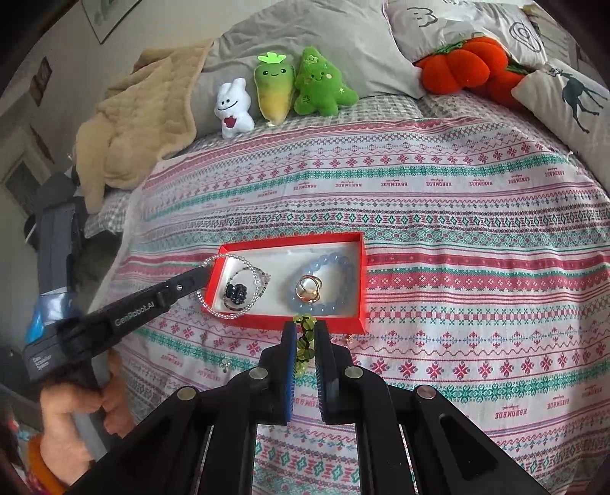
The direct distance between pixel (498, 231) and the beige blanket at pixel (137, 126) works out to 1169 millimeters.
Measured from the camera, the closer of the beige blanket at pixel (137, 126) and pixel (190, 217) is pixel (190, 217).
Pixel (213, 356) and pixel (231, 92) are 673 millimeters apart.
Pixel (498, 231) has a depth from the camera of 239 millimeters.
